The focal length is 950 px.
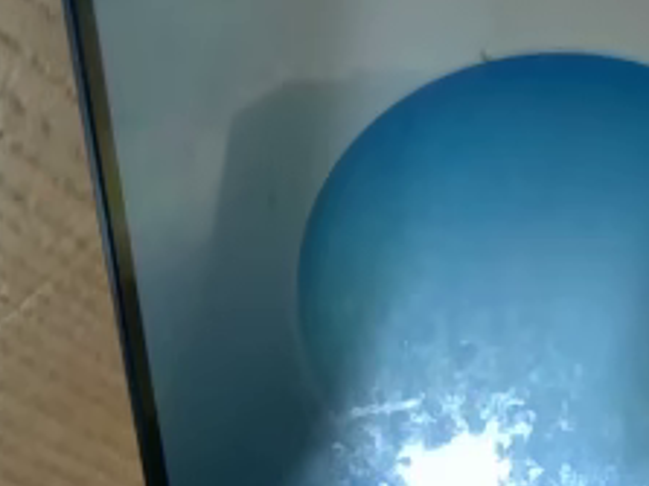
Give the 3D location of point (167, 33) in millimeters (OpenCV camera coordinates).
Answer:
(-11, -16, 78)

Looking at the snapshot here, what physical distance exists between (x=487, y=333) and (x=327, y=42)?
0.027 meters

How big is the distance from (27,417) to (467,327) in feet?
0.287

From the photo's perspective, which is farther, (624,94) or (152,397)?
(152,397)

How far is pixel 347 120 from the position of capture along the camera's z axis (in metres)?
0.077

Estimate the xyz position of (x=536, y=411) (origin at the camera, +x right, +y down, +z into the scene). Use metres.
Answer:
(0.018, 0.015, 0.080)

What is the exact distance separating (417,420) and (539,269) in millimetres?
18

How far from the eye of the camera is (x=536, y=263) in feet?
0.249

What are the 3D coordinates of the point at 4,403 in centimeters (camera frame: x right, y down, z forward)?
(-4.2, 2.2, 14.4)

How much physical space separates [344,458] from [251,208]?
24mm

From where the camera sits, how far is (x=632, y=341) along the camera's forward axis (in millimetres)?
76

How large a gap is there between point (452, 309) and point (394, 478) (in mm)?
18

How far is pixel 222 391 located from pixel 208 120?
0.079 ft

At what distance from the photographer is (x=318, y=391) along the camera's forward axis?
8.5 cm

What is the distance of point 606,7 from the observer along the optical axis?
6.8cm

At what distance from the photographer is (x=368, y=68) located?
75 mm

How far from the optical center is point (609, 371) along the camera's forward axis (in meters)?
0.077

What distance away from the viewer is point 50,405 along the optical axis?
0.479ft

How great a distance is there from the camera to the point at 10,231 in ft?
0.410
